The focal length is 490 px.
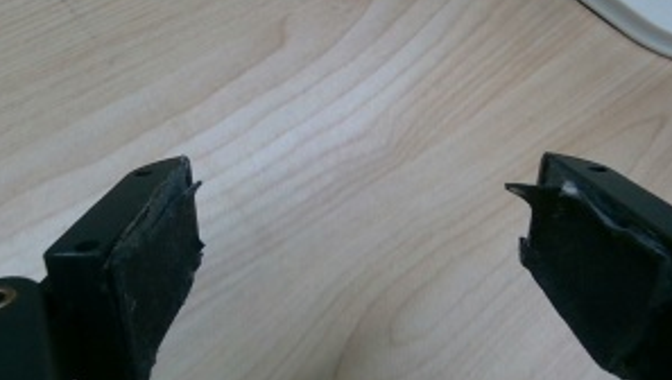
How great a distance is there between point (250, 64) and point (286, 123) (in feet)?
0.104

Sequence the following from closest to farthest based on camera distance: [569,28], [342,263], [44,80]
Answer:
[342,263], [44,80], [569,28]

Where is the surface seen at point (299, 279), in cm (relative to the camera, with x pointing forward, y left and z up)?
(15.9, 1.2, -2.9)

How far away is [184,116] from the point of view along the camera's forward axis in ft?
0.602

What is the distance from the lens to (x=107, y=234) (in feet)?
0.246

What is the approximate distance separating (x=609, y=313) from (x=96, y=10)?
0.697 ft

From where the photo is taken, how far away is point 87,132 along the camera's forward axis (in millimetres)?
176

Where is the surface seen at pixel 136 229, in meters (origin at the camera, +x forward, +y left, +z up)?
(0.079, 0.032, -0.006)

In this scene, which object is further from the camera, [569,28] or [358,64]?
[569,28]

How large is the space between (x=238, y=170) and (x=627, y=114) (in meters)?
0.162

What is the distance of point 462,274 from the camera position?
0.165 m

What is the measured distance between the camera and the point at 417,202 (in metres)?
0.176

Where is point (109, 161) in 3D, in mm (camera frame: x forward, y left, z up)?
(172, 79, 10)

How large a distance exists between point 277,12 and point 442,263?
128 millimetres

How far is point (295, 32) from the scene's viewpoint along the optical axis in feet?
0.685

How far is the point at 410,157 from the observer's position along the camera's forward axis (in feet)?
0.608

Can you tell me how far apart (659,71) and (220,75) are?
0.630ft

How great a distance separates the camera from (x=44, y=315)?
2.62 inches

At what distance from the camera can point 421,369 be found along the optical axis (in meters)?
0.150

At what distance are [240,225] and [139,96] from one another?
0.219ft

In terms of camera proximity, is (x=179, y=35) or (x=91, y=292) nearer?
(x=91, y=292)

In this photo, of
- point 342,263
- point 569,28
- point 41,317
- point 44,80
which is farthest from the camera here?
point 569,28
